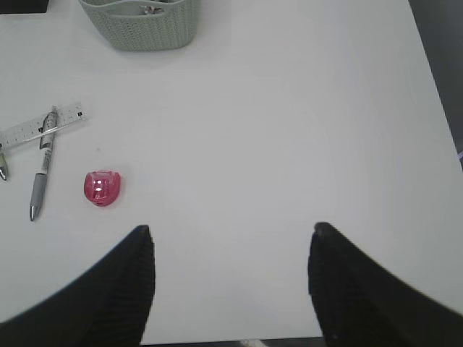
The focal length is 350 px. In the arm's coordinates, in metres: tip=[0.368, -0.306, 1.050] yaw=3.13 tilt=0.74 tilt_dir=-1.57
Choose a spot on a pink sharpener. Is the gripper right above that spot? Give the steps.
Pink sharpener: pixel (102, 184)
Going straight down, the gripper lands at: (226, 261)
Gap right in the image ~ -0.141 m
Gap up in the image ~ 0.085 m
Image right, in the arm's axes = (cos(yaw), sin(yaw)) = (cos(3.13), sin(3.13)) = (-1.000, 0.012)
Image up, in the arm's axes = (-sin(yaw), cos(yaw)) = (-0.012, -1.000)
Move = gap right * image right + gap up * image up = -0.141 * (-1.000, 0.012) + 0.085 * (-0.012, -1.000) = (0.140, -0.087) m
Goal = tip + move = (0.368, -0.306) + (0.140, -0.087) = (0.508, -0.393) m
Distance to move = sqrt(0.140**2 + (-0.087)**2) = 0.165 m
Lined up (within 0.02 m)? 0.165 >= 0.02, so no
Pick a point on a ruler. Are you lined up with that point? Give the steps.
Ruler: pixel (23, 133)
Going straight down, the gripper lands at: (226, 261)
Gap right in the image ~ -0.253 m
Gap up in the image ~ 0.158 m
Image right, in the arm's axes = (cos(yaw), sin(yaw)) = (cos(3.13), sin(3.13)) = (-1.000, 0.012)
Image up, in the arm's axes = (-sin(yaw), cos(yaw)) = (-0.012, -1.000)
Move = gap right * image right + gap up * image up = -0.253 * (-1.000, 0.012) + 0.158 * (-0.012, -1.000) = (0.251, -0.161) m
Goal = tip + move = (0.368, -0.306) + (0.251, -0.161) = (0.619, -0.467) m
Distance to move = sqrt(0.251**2 + (-0.161)**2) = 0.298 m
Lined up (within 0.02 m)? 0.298 >= 0.02, so no
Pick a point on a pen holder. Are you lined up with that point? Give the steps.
Pen holder: pixel (132, 24)
Going straight down, the gripper lands at: (226, 261)
Gap right in the image ~ -0.115 m
Gap up in the image ~ 0.283 m
Image right, in the arm's axes = (cos(yaw), sin(yaw)) = (cos(3.13), sin(3.13)) = (-1.000, 0.012)
Image up, in the arm's axes = (-sin(yaw), cos(yaw)) = (-0.012, -1.000)
Move = gap right * image right + gap up * image up = -0.115 * (-1.000, 0.012) + 0.283 * (-0.012, -1.000) = (0.112, -0.284) m
Goal = tip + move = (0.368, -0.306) + (0.112, -0.284) = (0.480, -0.590) m
Distance to move = sqrt(0.112**2 + (-0.284)**2) = 0.305 m
Lined up (within 0.02 m)? 0.305 >= 0.02, so no
